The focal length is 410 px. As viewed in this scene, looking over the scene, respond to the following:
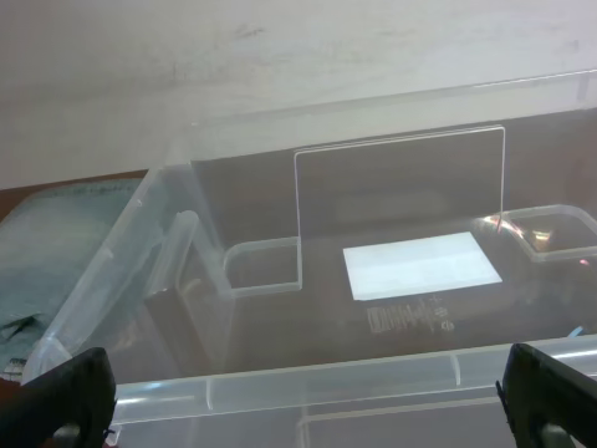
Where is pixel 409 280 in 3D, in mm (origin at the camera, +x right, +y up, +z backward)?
(96, -49, -345)

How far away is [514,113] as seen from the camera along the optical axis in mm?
355

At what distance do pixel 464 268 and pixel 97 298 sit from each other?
284 mm

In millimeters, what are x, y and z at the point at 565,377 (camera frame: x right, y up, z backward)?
(50, -29, -73)

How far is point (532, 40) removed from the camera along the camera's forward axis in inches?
21.49

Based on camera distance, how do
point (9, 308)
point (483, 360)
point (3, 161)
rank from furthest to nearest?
point (3, 161) > point (9, 308) > point (483, 360)

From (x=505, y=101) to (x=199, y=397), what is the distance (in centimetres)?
34.2

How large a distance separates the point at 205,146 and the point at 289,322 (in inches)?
6.70

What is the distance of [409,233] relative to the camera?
39.9cm

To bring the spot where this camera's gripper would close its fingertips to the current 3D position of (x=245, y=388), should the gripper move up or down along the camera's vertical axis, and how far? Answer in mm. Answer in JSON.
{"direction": "down", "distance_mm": 31}

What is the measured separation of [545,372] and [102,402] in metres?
0.095

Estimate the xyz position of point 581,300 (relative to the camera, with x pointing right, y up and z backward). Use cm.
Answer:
(21.9, -5.9, -30.2)

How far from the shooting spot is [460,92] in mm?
349

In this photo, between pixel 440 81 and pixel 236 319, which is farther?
pixel 440 81

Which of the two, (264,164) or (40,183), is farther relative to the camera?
(40,183)

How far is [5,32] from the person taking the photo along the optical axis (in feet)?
1.747

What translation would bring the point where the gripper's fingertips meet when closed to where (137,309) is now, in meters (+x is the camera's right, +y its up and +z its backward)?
(-0.095, -0.015, -0.139)

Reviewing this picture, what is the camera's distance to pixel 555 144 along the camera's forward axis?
1.209ft

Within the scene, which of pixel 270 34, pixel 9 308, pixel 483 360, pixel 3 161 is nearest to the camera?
pixel 483 360

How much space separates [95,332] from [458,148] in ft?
1.064

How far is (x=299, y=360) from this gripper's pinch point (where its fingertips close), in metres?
0.209

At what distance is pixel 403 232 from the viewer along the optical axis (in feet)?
1.319

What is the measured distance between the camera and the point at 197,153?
0.362 m

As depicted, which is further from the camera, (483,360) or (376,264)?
(376,264)

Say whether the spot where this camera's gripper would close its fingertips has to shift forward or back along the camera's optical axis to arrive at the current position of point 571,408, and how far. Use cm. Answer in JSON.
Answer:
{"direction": "back", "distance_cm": 2.6}

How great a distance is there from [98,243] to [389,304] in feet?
0.931

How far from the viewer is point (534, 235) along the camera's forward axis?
0.369 meters
